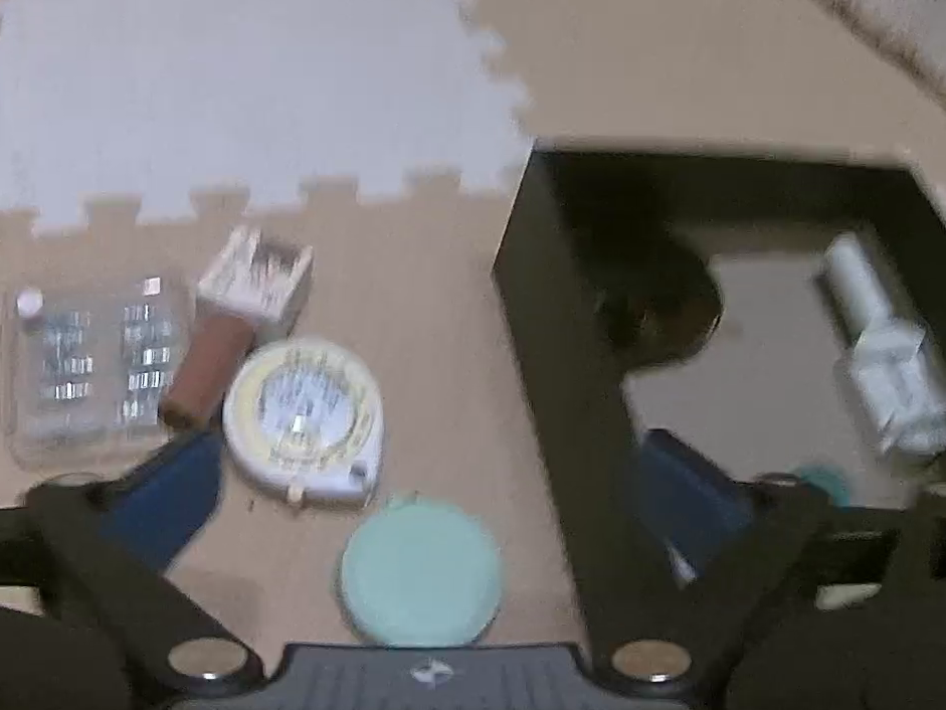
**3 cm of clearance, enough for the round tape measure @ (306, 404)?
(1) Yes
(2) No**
2

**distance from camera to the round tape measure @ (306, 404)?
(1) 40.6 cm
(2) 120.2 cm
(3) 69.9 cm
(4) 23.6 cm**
4

